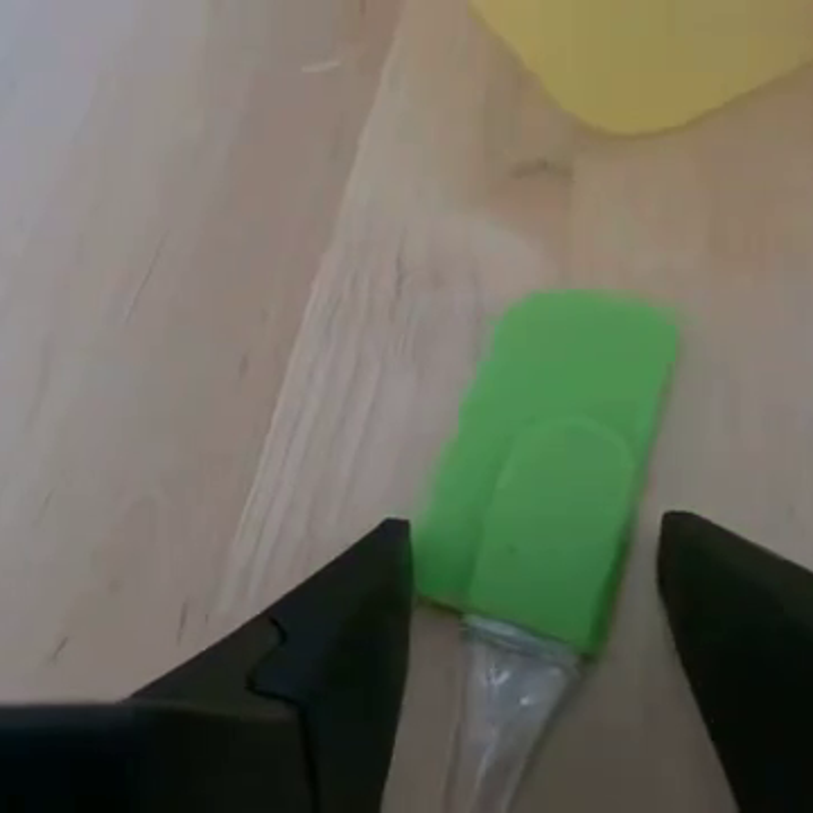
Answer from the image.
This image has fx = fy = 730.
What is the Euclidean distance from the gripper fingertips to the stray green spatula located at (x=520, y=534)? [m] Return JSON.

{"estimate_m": 0.006}

